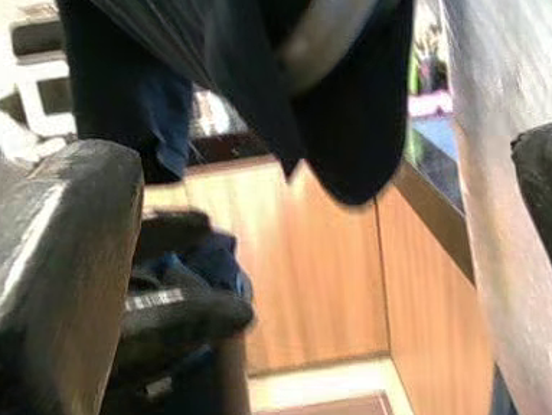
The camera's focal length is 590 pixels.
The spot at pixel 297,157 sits 33.7 cm from the camera.
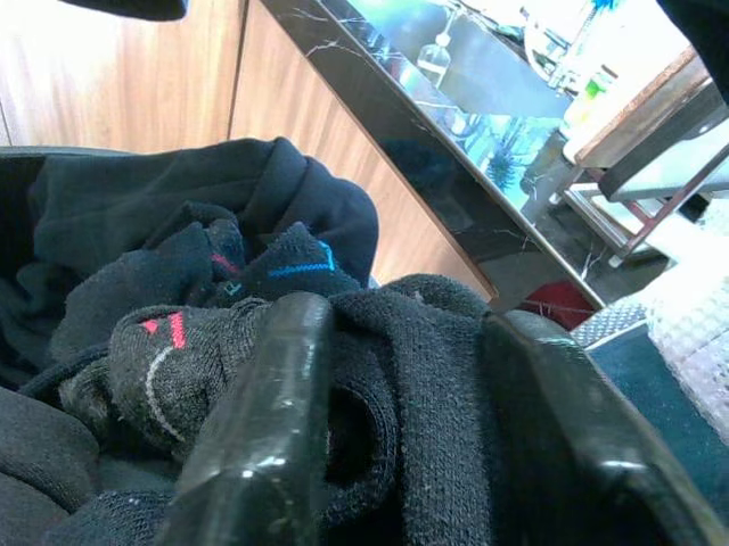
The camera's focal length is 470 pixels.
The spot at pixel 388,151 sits 65.2 cm from the camera.
